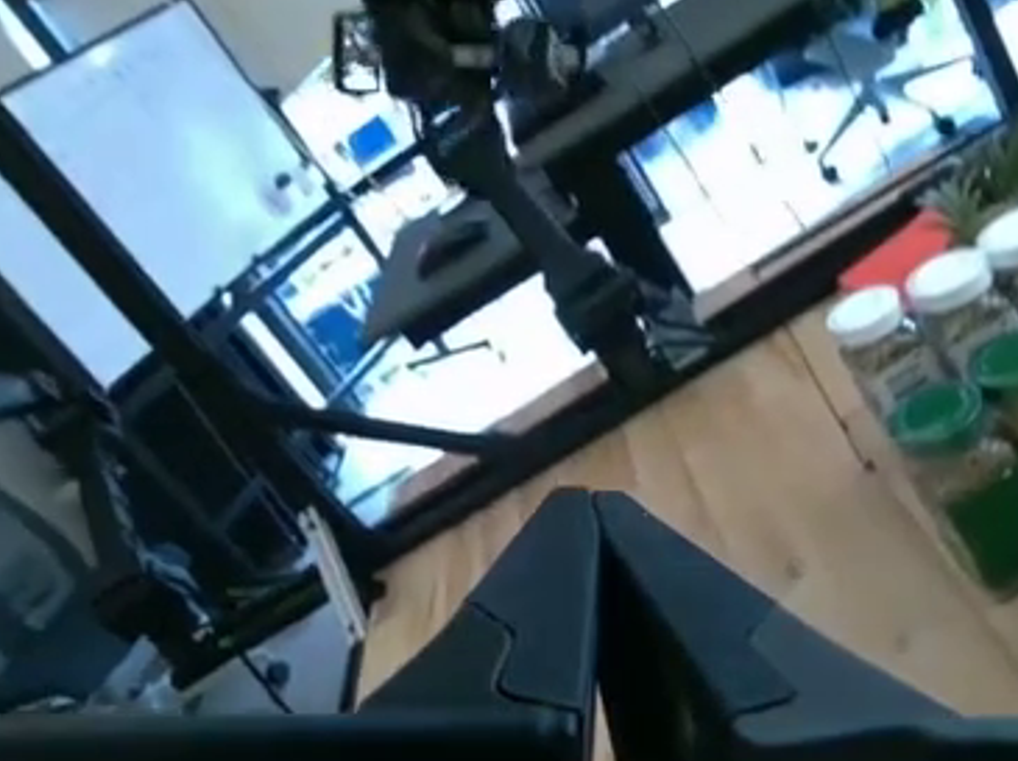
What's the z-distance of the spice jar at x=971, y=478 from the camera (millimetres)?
419 millimetres

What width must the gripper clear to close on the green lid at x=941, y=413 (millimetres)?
42 millimetres

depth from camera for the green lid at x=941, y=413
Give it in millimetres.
422 millimetres

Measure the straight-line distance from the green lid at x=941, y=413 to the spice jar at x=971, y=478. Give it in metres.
0.033 metres

